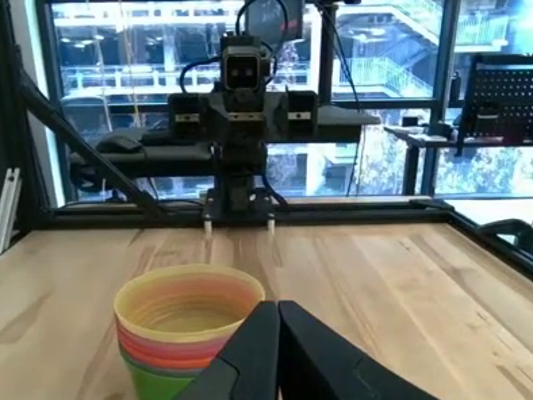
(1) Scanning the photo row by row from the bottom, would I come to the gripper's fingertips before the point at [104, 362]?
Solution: no
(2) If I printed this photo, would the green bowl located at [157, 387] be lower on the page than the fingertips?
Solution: yes
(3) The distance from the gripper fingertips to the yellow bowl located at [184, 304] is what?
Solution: 277 mm
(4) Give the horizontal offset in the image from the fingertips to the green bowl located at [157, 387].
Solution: 70 mm left
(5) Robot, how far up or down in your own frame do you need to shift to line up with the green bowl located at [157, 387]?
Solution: 150 mm down
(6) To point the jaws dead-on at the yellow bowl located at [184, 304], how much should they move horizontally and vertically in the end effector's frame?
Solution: 59 mm left, 127 mm down
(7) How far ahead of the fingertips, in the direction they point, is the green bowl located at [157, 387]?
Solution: 160 mm
